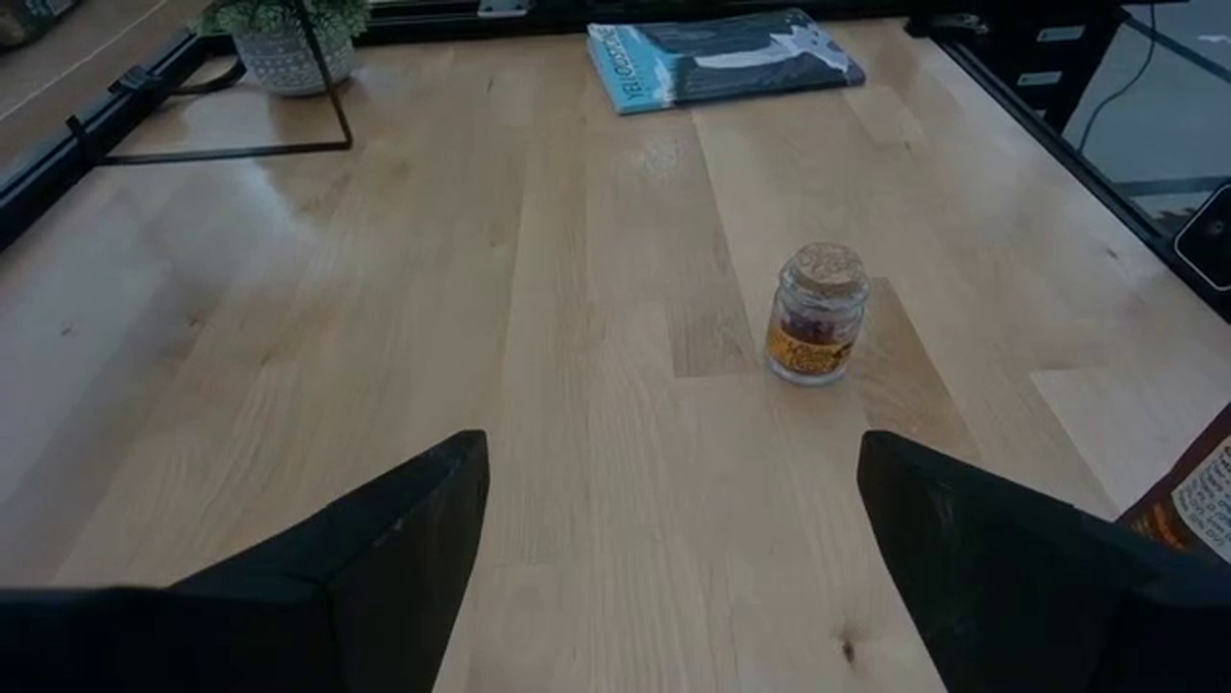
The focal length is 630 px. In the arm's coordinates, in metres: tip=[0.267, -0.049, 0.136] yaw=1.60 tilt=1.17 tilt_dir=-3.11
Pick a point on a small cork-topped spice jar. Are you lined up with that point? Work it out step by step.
Small cork-topped spice jar: at (822, 280)
Going straight down, the gripper lands: below the image
Error right in the image ≈ 0.074 m
Error up in the image ≈ 0.148 m
Image right, in the arm's axes = (cos(yaw), sin(yaw)) = (cos(1.60), sin(1.60)) = (-0.029, 1.000)
Image up, in the arm's axes = (-sin(yaw), cos(yaw)) = (-1.000, -0.029)
Move = error right × image right + error up × image up = 0.074 × (-0.029, 1.000) + 0.148 × (-1.000, -0.029) = (-0.150, 0.070) m
Goal = tip + move = (0.267, -0.049) + (-0.150, 0.070) = (0.117, 0.021) m
Length of the move = √((-0.150)² + 0.070²) = 0.166 m
Lined up (within 0.02 m)? 0.166 ≥ 0.02, so no
